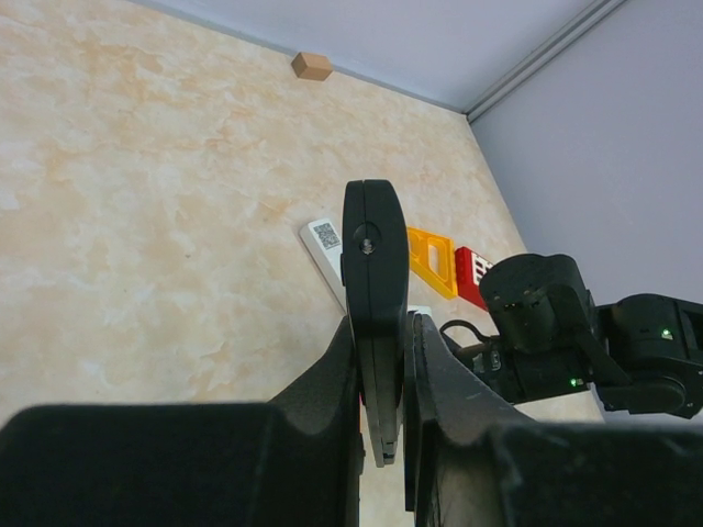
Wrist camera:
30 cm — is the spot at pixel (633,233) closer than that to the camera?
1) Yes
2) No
2)
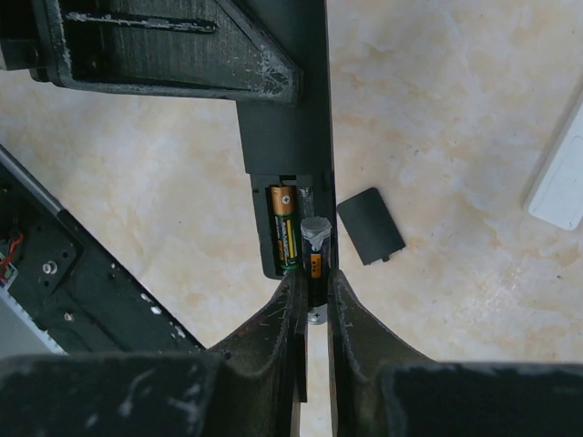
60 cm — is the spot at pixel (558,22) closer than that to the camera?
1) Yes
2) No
1)
